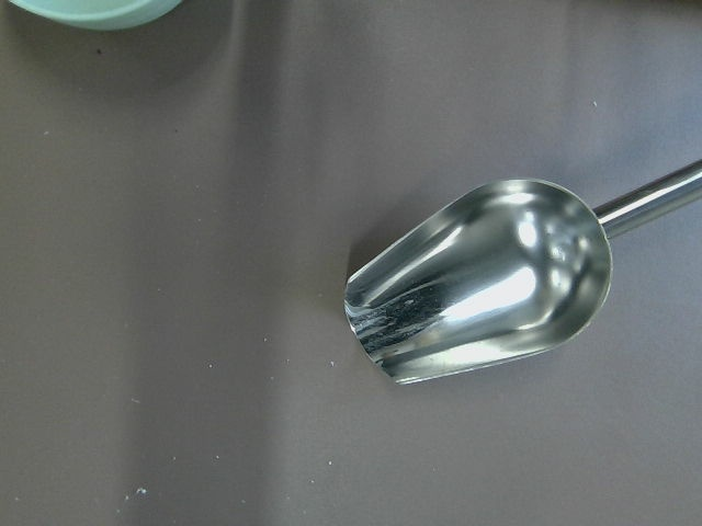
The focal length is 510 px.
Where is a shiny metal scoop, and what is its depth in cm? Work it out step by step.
Location: (493, 273)
Edges: (508, 179), (551, 347)
Span in pixels = sqrt((551 - 508)^2 + (347 - 179)^2) = 173 px
Physical span ≈ 9.6 cm
Depth = focal length * physical span / span in pixels = 510 * 9.6 / 173 = 28.3 cm
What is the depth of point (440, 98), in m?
0.305
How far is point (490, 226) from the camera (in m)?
0.281
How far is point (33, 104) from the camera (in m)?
0.302
